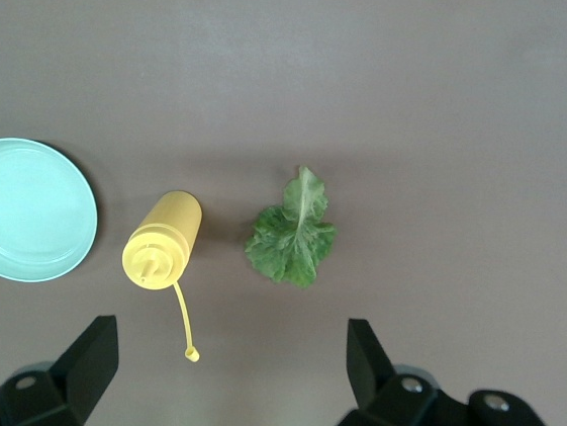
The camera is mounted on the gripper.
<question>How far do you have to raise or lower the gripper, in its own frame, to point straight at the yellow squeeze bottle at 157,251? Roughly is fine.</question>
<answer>Down: 3cm.</answer>
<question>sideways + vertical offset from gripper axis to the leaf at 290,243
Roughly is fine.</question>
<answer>Right: 5cm, down: 6cm.</answer>
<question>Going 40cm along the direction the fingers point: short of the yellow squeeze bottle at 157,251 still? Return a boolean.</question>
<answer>False</answer>
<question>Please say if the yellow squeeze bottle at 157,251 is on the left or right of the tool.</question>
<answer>Left.</answer>
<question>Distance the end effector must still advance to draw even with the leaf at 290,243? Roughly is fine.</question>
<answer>37cm.</answer>
